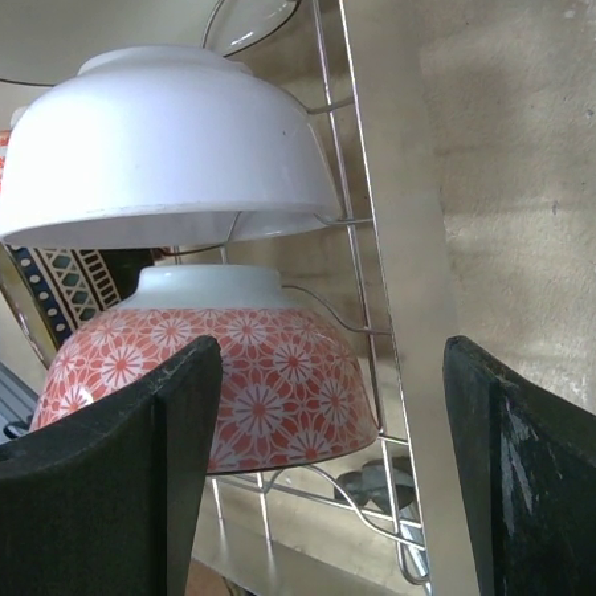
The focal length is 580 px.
| the bowl at <164, 151> fingertip range | 0.07 meters |
